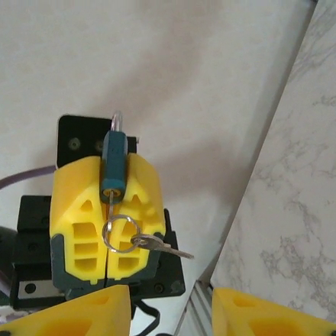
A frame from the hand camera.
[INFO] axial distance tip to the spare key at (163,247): 4.9 cm.
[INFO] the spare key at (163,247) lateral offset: Left 0.4 cm.
